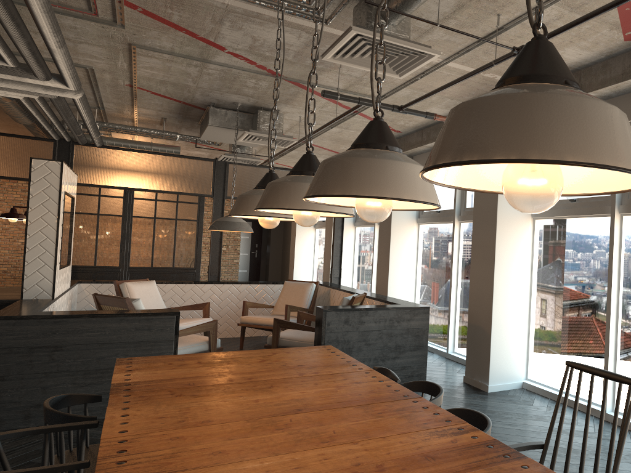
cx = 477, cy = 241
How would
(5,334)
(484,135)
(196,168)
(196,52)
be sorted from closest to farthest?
(484,135)
(5,334)
(196,52)
(196,168)

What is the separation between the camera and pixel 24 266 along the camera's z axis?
4628mm

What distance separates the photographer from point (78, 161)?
7.23 metres

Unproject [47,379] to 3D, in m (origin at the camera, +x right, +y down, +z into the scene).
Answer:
(-3.20, 1.03, 3.82)

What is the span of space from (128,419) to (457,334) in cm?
520

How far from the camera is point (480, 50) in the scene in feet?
13.8

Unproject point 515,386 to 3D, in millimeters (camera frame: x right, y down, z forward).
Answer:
(404, 1547, 5474)

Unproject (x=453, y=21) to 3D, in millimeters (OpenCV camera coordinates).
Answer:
(-185, -1592, 3712)

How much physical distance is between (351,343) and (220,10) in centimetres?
310

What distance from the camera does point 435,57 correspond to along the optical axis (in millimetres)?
3384

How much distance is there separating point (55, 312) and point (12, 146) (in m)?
4.53

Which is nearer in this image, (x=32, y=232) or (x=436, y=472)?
(x=436, y=472)

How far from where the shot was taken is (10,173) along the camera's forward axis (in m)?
6.84

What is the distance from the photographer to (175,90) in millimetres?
5772

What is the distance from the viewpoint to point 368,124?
1356 millimetres

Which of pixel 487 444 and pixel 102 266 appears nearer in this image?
pixel 487 444

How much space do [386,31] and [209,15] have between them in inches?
60.0

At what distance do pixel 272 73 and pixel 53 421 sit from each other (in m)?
3.82

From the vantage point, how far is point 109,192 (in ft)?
27.2

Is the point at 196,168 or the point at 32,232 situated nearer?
the point at 32,232

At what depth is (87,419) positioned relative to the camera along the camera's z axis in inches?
81.6

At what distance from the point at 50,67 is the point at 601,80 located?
542cm

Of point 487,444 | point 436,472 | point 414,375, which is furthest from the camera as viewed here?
point 414,375
